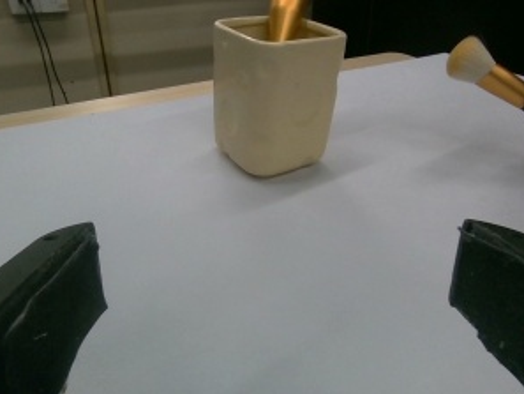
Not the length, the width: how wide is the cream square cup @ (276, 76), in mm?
Roughly 97 mm

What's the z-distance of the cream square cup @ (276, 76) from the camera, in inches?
Roughly 10.3 in

